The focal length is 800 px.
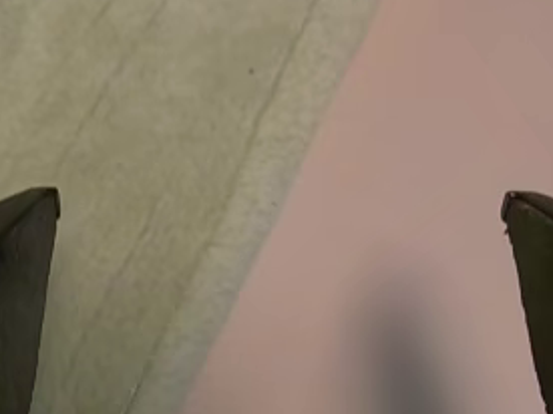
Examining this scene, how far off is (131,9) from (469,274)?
3.86 inches

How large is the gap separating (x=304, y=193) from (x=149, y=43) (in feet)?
0.17

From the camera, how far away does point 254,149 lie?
17.4cm

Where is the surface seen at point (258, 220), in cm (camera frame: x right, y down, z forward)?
(-0.4, 0.3, 16.5)

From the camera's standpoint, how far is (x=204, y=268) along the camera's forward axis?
0.16m

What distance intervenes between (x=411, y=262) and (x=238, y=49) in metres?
0.06

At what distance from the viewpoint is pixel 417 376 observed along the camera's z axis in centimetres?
15.4

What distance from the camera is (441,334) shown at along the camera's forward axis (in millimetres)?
159

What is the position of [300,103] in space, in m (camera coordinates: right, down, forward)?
(0.005, -0.024, 0.182)

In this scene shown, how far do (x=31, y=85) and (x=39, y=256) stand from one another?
0.07 meters

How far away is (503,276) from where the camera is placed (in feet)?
0.55

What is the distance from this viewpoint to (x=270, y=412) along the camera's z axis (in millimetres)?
148

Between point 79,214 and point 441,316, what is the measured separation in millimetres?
75

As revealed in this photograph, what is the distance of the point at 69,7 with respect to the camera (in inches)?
7.30

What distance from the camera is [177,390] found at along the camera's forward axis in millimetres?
148

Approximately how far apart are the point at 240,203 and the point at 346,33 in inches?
2.19

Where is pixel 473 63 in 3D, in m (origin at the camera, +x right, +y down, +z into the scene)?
(0.047, -0.035, 0.195)

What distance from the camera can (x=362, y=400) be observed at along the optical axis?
151 mm
